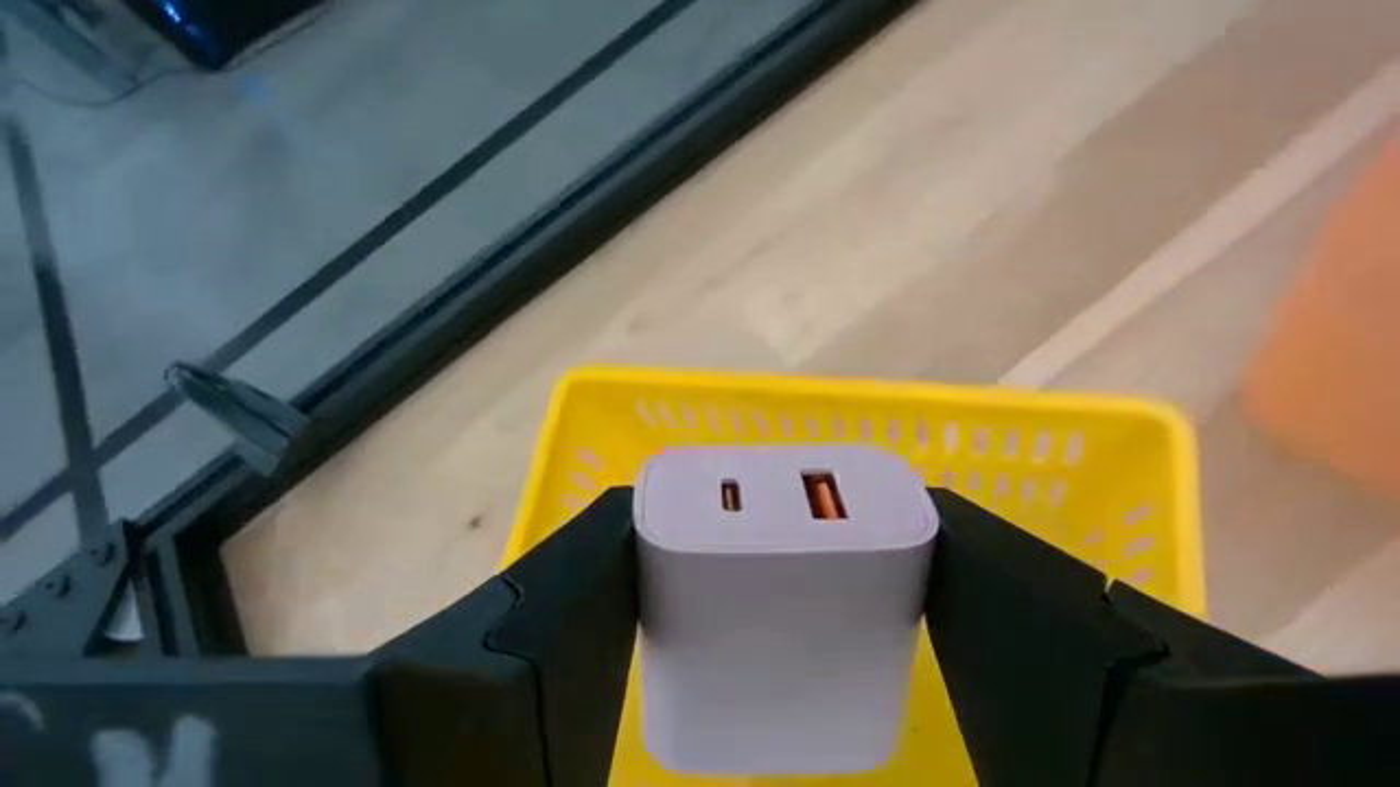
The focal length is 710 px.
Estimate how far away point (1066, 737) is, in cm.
7.1
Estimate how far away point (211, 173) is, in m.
1.870
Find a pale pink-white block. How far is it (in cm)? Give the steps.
Position in the image: (782, 591)
Edges: (639, 611), (919, 611)
Size in the image = 919 - 639 = 280 px
Actual size ~ 3.7 cm
Distance from the camera = focal length * actual size / size in the image = 710 * 3.7 / 280 = 9.4 cm
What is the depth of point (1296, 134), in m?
0.232
